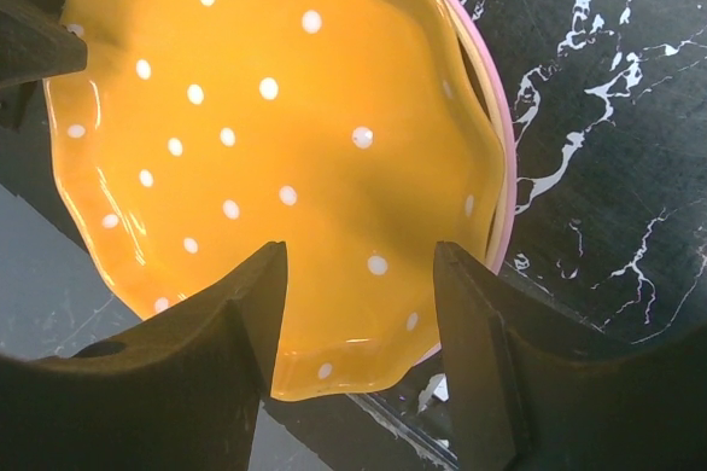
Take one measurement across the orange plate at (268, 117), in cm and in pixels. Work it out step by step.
Physical size ≈ 18.4 cm
Edges: (65, 10), (479, 258)
Apparent size = sqrt((479 - 65)^2 + (258 - 10)^2) = 483 px
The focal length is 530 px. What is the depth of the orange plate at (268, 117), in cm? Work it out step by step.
Depth = focal length * physical size / apparent size = 530 * 18.4 / 483 = 20.2 cm
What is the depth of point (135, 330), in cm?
8.6
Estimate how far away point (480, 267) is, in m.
0.12
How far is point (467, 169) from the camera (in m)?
0.18
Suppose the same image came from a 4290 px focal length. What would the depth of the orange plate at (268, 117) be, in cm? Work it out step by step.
Depth = focal length * physical size / apparent size = 4290 * 18.4 / 483 = 163.4 cm
